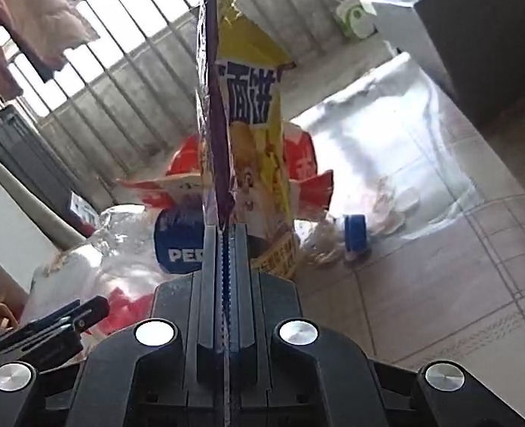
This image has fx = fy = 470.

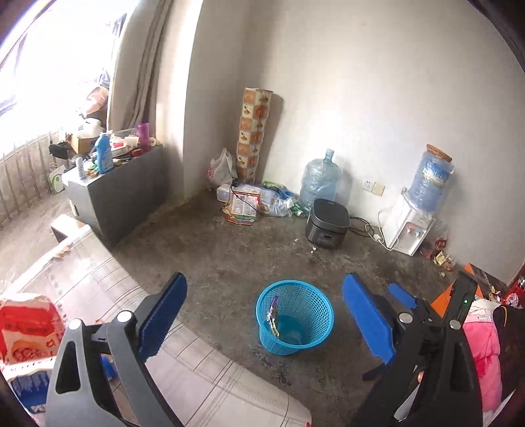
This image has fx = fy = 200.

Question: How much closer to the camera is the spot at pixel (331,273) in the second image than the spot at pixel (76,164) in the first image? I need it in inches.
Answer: 66.7in

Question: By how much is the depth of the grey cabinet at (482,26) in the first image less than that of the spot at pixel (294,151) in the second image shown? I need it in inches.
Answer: 19.1in

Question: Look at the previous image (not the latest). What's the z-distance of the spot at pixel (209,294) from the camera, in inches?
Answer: 3.7in

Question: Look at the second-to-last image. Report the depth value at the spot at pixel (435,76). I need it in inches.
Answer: 44.7in

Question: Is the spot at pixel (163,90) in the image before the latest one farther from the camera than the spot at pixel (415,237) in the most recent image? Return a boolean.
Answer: true

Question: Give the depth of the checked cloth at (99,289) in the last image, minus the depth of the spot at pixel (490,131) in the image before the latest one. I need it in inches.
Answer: -33.8in

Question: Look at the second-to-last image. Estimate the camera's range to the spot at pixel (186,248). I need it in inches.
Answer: 15.1in

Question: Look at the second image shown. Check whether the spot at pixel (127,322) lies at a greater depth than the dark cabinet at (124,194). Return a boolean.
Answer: false

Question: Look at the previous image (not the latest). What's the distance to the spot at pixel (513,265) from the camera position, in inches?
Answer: 11.2in

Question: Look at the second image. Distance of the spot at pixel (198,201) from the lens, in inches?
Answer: 54.0in

